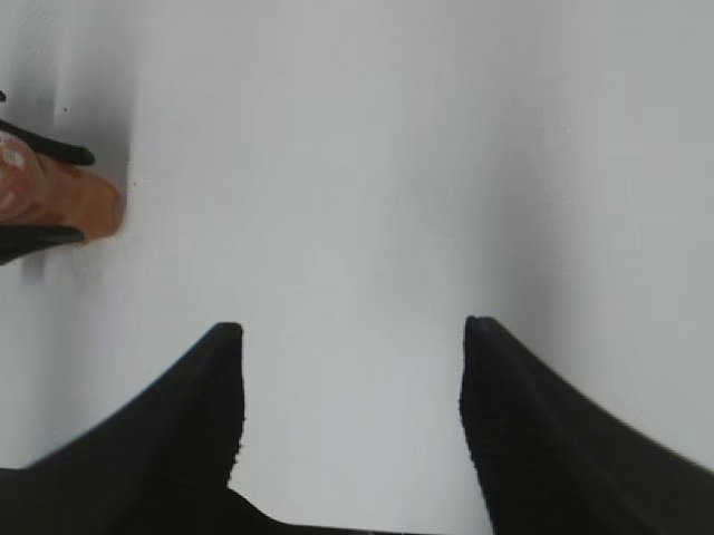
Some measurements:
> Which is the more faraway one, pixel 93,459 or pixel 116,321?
Pixel 116,321
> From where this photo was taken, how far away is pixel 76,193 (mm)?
407 mm
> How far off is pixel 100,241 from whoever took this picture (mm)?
463 mm
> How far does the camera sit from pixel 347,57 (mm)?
454 mm
